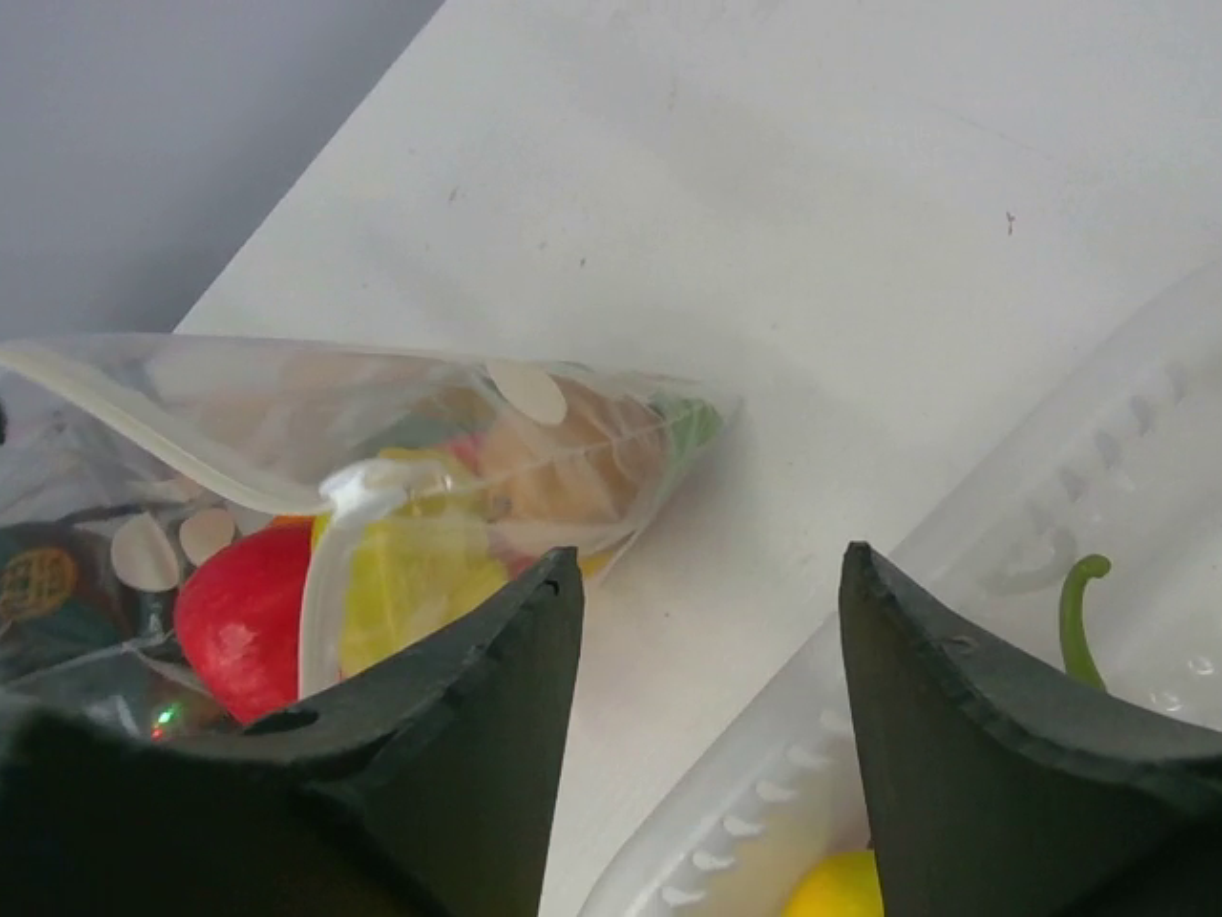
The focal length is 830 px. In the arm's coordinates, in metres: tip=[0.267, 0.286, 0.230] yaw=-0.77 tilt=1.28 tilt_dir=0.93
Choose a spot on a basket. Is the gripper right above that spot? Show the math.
Basket: at (1053, 421)
Where the gripper would land: (931, 684)
Error right in the image ≈ 0.061 m
Error up in the image ≈ 0.044 m
Image right, in the arm's axes = (cos(yaw), sin(yaw)) = (cos(-0.77), sin(-0.77)) = (0.718, -0.696)
Image up, in the arm's axes = (-sin(yaw), cos(yaw)) = (0.696, 0.718)
Move = error right × image right + error up × image up = 0.061 × (0.718, -0.696) + 0.044 × (0.696, 0.718) = (0.074, -0.011) m
Target = tip + move = (0.267, 0.286) + (0.074, -0.011) = (0.341, 0.275) m
Length of the move = √(0.074² + (-0.011)²) = 0.075 m
Lined up (within 0.02 m)? 0.075 ≥ 0.02, so no
